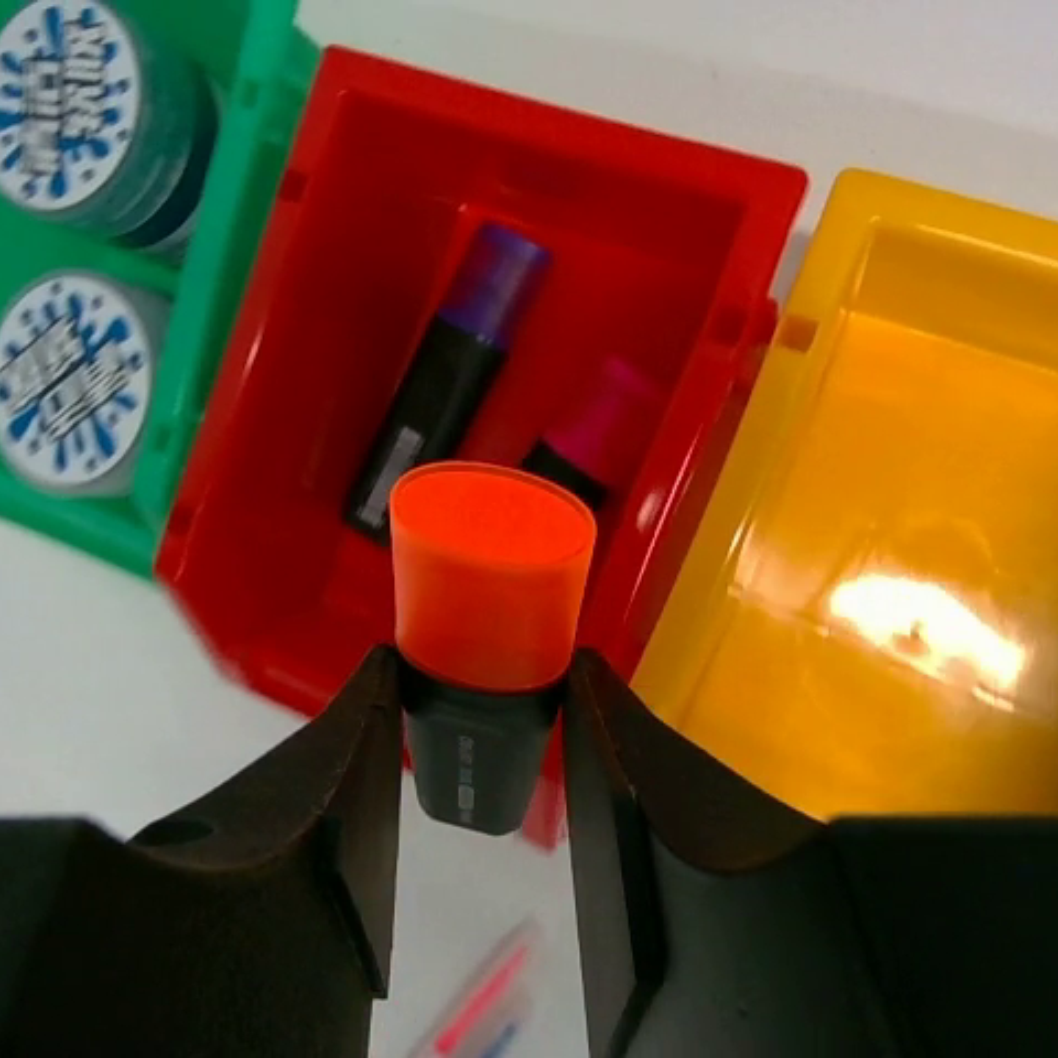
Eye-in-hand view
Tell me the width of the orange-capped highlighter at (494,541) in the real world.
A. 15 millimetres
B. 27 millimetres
B
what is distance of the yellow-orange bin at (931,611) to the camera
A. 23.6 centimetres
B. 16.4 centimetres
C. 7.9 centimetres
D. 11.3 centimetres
A
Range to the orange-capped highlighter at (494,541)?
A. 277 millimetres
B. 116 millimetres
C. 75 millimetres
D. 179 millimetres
B
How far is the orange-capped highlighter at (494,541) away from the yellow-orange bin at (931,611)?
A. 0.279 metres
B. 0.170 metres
B
